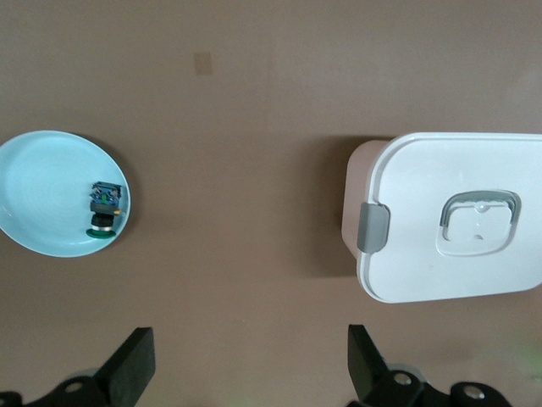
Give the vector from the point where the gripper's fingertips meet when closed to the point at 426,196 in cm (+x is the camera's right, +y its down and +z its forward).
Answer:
(20.2, -7.6, 24.6)

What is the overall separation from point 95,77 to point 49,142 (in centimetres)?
11.1

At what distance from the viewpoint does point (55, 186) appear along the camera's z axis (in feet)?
1.538

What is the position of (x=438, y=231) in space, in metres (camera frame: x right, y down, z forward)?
(0.218, 0.033, 0.433)

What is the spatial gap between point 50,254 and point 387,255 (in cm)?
48.1

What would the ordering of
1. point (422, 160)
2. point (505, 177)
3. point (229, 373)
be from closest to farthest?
1. point (422, 160)
2. point (505, 177)
3. point (229, 373)

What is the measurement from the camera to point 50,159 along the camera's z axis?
45.8 cm

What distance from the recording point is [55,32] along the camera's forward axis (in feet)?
1.367

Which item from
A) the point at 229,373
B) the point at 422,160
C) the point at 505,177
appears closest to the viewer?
the point at 422,160

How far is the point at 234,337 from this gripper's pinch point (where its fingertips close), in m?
0.478

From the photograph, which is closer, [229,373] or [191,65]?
[191,65]

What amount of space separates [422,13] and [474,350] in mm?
699

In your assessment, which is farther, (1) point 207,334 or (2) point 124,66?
(1) point 207,334

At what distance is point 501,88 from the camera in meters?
0.553

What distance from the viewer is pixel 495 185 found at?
0.423 m

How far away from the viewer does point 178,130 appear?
0.479m

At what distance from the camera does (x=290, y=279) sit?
1.932ft

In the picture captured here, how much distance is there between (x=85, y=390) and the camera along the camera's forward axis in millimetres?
101

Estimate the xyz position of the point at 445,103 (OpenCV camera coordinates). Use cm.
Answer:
(28.7, -17.2, 54.3)

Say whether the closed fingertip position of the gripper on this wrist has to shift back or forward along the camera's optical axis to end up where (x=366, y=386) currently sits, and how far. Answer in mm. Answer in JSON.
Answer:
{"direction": "back", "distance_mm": 47}

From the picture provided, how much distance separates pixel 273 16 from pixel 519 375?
3.135ft

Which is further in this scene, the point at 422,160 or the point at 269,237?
the point at 269,237

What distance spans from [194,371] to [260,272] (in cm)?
23.4

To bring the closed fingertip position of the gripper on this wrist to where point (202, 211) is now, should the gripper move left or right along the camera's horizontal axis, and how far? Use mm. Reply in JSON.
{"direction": "left", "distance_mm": 102}

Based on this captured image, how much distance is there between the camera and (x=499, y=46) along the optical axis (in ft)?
1.739

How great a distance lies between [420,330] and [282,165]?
0.466 metres

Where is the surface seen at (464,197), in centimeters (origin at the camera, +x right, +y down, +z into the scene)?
(24.7, -1.2, 42.2)
